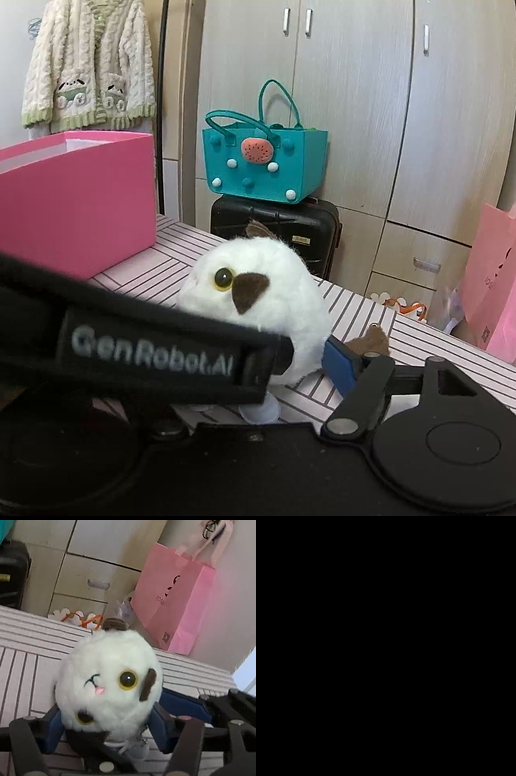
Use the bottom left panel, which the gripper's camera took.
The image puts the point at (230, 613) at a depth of 571 mm.
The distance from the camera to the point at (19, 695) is 167 mm.
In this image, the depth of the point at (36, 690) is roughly 179 mm.
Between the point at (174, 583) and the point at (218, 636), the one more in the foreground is the point at (218, 636).
